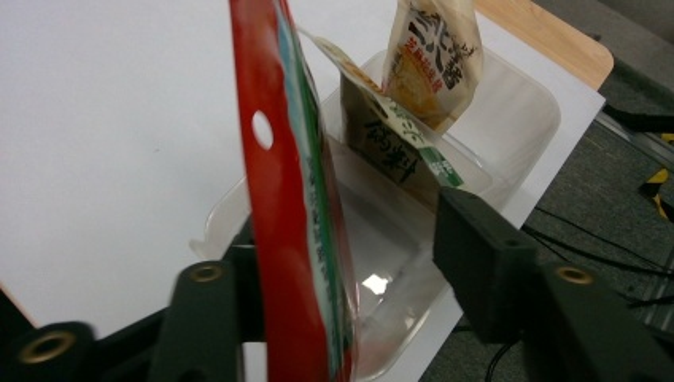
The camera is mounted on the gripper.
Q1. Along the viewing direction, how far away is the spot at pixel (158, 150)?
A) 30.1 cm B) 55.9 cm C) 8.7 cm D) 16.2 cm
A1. A

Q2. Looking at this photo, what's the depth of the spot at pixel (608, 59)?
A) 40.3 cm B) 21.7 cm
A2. A

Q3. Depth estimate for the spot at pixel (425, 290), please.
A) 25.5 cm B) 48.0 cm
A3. A

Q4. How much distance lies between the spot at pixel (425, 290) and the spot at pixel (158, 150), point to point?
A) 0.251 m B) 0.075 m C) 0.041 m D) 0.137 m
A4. A

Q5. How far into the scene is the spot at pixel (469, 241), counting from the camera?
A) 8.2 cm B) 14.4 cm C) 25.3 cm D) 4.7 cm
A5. A

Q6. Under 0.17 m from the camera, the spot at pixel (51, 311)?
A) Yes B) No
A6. B

